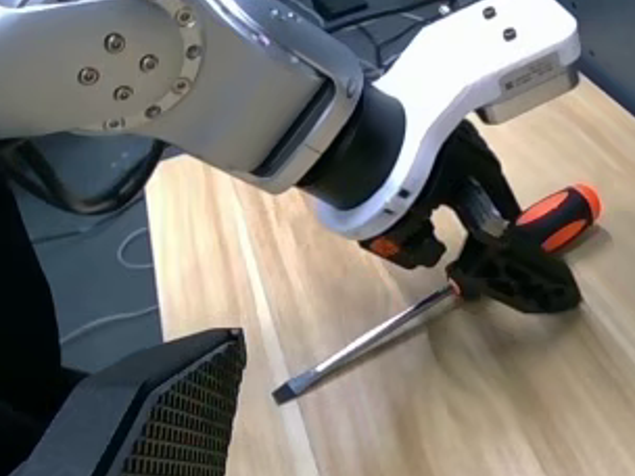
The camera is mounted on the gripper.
depth reading for the spot at (197,345)	9.8 cm
depth reading for the spot at (349,284)	45.3 cm
depth reading for the spot at (433,312)	42.0 cm
depth reading for the spot at (481,92)	32.3 cm
depth reading for the spot at (527,15)	32.4 cm
depth reading for the spot at (224,151)	30.5 cm
sensor-to-spot at (379,201) distance	33.1 cm
the spot at (224,151) ↔ the spot at (481,92) distance	10.2 cm
